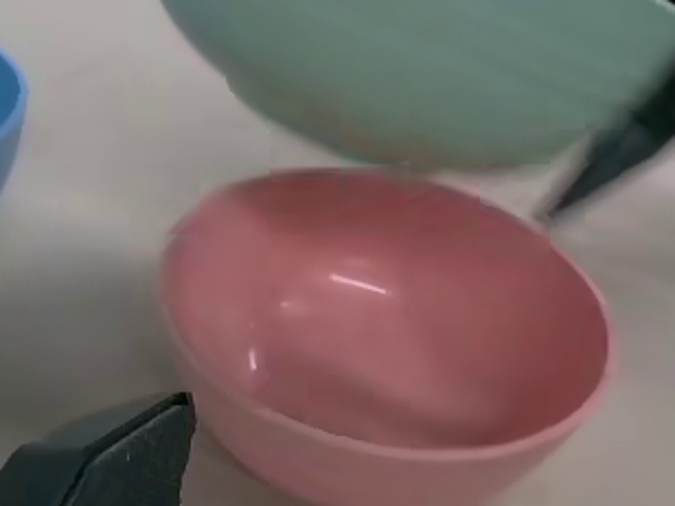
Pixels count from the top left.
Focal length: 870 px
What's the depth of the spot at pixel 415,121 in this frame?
Measured from the camera, the spot at pixel 415,121 is 212 millimeters away.
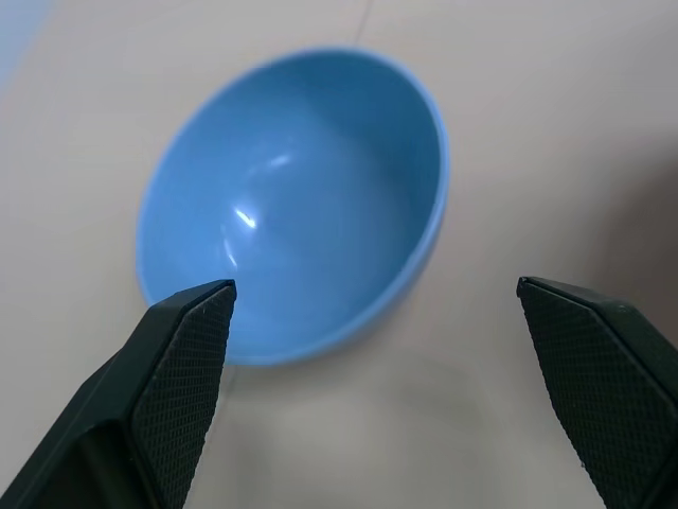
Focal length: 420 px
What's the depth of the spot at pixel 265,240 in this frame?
Measured from the camera, the spot at pixel 265,240 is 217 millimeters away.
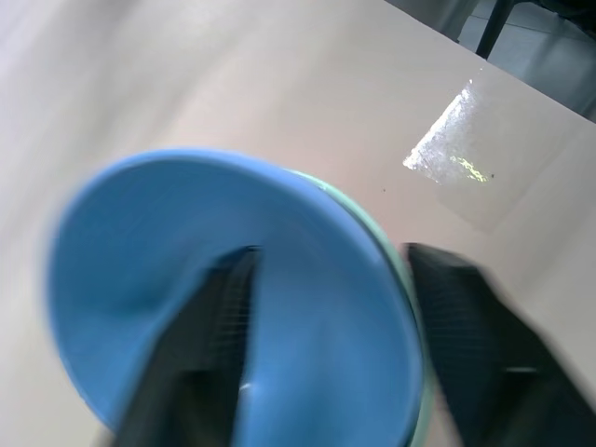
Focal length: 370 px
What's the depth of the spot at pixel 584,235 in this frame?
Measured from the camera, the spot at pixel 584,235 is 165 millimeters away.
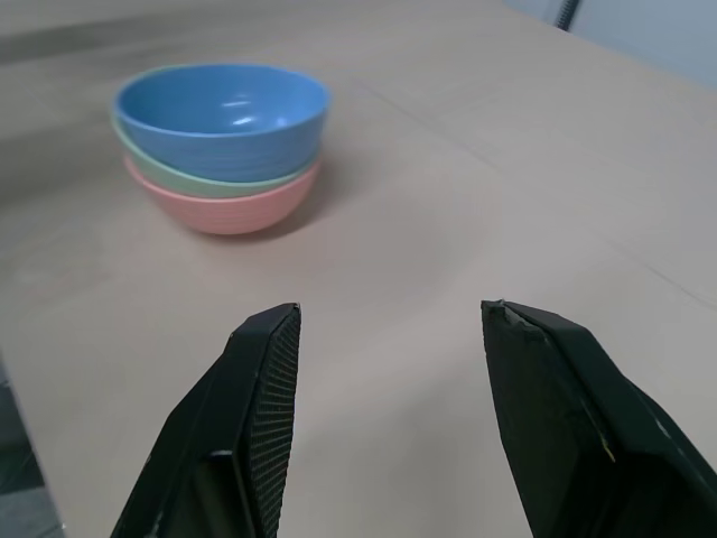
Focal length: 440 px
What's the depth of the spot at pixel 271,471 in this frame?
Measured from the camera, the spot at pixel 271,471 is 69 millimeters away.
